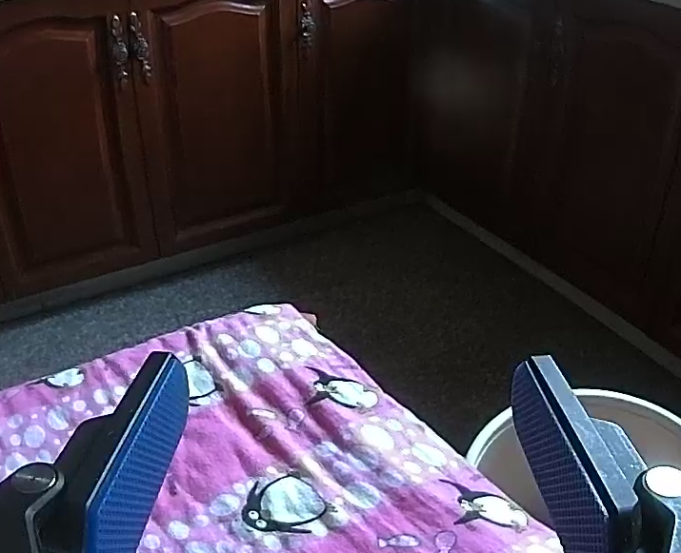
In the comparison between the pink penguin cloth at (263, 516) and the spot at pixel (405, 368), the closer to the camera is the pink penguin cloth at (263, 516).
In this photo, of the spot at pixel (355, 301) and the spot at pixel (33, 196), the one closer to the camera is the spot at pixel (33, 196).
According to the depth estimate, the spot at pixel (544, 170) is 131 centimetres from the camera.
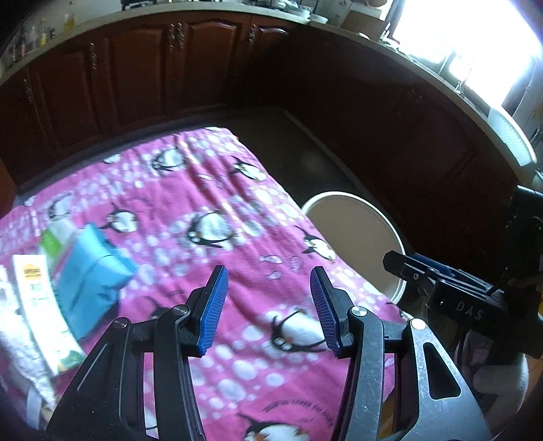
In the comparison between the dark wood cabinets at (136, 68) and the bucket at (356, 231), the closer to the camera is the bucket.
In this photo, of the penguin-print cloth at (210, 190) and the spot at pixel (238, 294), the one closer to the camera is the spot at pixel (238, 294).
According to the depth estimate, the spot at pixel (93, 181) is 23 centimetres from the camera.
